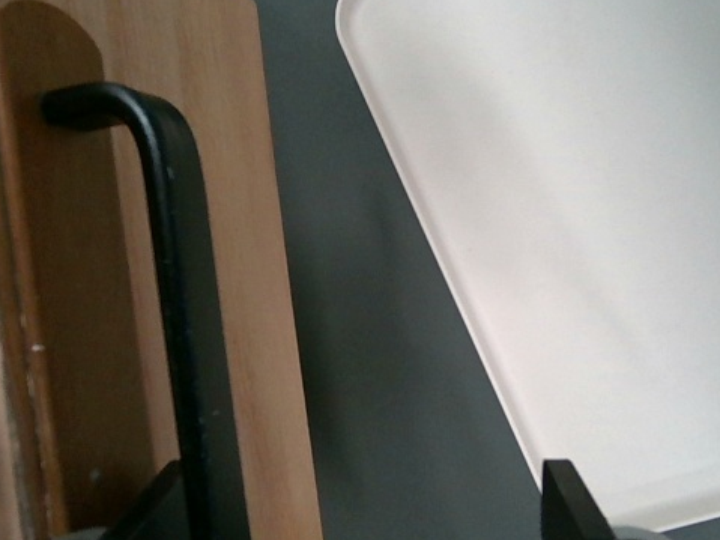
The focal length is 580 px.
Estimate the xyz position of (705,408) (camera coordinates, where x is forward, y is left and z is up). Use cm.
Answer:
(31.8, -19.9, -8.0)

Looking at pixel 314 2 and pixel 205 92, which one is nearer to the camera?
pixel 205 92

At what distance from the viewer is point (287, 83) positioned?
40.5 centimetres

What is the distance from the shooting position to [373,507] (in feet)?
1.319

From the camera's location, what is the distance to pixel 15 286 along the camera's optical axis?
0.122m

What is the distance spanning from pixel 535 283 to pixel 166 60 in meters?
0.251

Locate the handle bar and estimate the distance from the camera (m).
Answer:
(193, 363), 0.116 m

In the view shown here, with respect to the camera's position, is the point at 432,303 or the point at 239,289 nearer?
the point at 239,289

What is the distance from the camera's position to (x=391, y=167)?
1.250 ft

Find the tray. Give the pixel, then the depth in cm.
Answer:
(636, 211), 32.6 cm

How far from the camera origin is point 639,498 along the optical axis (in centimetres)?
33.4

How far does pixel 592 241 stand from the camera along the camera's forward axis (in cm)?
33.6

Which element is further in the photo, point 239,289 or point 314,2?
point 314,2

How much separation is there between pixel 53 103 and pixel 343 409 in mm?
312

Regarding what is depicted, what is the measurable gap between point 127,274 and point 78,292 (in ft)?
0.051

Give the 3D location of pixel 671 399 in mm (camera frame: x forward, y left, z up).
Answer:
(324, -182, -76)

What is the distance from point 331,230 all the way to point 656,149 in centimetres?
21.0

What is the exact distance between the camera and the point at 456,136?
363 millimetres

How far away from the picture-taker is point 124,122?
0.124 metres
